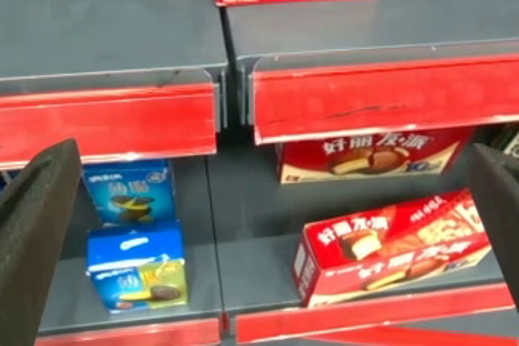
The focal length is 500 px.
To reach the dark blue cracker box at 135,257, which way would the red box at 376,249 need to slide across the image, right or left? left
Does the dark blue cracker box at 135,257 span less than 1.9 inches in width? no
